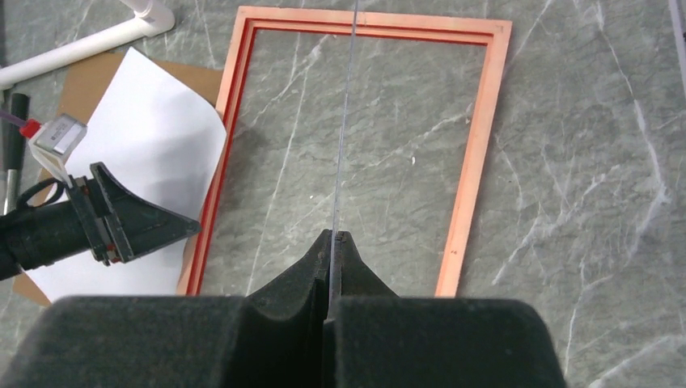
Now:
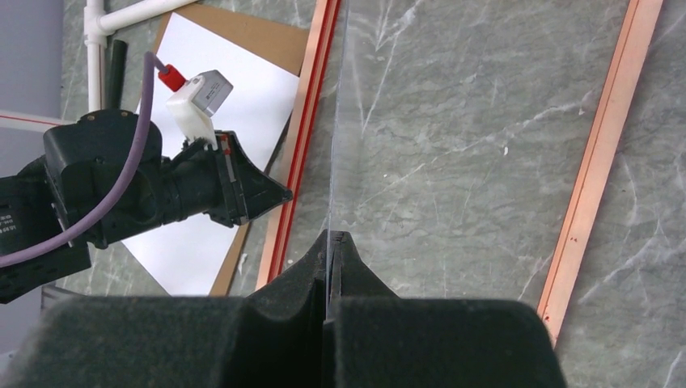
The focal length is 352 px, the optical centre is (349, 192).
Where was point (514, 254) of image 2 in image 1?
[434, 250]
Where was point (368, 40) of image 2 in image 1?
[281, 76]
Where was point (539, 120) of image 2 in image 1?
[436, 131]
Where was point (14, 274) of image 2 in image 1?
moved
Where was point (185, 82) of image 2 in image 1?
moved
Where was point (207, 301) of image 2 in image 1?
on the gripper
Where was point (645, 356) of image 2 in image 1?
[550, 319]
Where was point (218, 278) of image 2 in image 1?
hidden
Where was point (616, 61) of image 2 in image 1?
[485, 77]
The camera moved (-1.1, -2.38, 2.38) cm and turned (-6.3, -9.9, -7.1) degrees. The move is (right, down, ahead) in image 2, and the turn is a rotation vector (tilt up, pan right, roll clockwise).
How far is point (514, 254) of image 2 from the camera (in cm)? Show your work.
In image 1: (434, 250)
Lens distortion: small
With the camera's turn undone = (434, 250) rotated by (6.3, 9.9, 7.1) degrees = (494, 227)
Disparity in y = 227 − 254 = -27 px
Pixels from centre = 227 − 192 = 35 px
Depth = (focal length × move down − pixels from centre × move ahead) ÷ disparity = (352 × (-2.38) − 35 × 2.38) ÷ (-27) = (-837.76 − 83.3) ÷ (-27) = -921.06 ÷ (-27) = 34.1 cm
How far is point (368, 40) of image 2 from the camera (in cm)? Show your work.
In image 1: (281, 76)
Lens distortion: small
With the camera's turn undone = (281, 76) rotated by (6.3, 9.9, 7.1) degrees = (359, 29)
Disparity in y = 29 − 40 = -11 px
Pixels from centre = 29 − 192 = -163 px
Depth = (focal length × move down − pixels from centre × move ahead) ÷ disparity = (352 × (-2.38) − (-163) × 2.38) ÷ (-11) = (-837.76 − (-387.94)) ÷ (-11) = -449.82 ÷ (-11) = 40.9 cm
